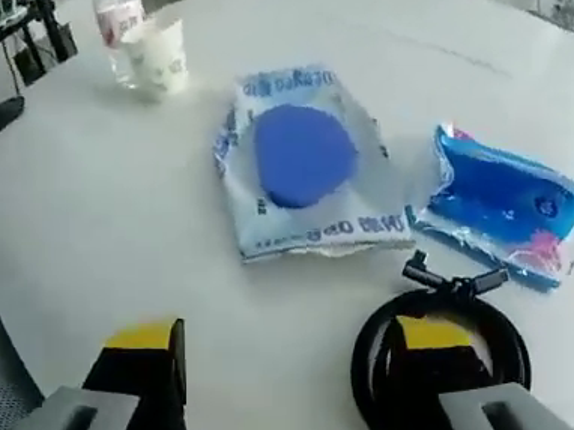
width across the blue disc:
7.7 cm
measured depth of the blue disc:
24.1 cm
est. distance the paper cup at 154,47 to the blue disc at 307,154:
19.1 cm
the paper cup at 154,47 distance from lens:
27.6 cm
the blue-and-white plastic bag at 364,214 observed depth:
19.5 cm
